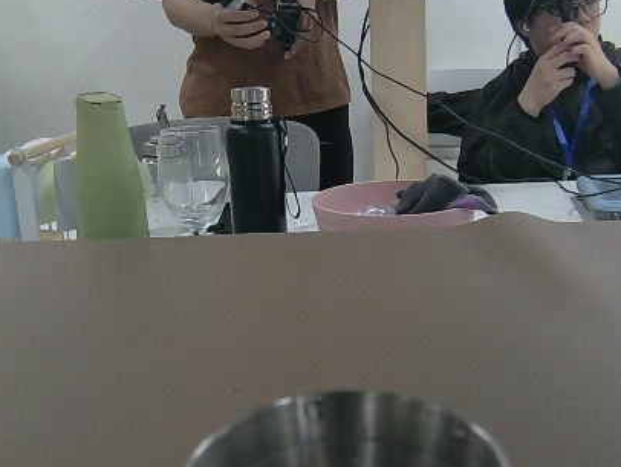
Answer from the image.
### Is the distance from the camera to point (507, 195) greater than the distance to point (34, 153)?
Yes

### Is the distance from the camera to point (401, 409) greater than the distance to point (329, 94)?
No

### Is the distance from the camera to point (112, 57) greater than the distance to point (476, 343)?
Yes

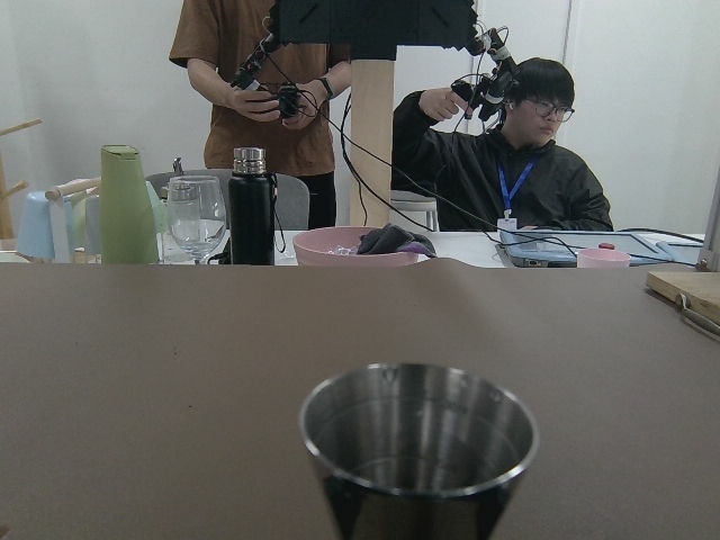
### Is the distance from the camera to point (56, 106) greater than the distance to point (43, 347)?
Yes

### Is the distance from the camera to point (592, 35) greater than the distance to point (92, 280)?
Yes

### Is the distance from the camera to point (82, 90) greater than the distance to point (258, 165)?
Yes

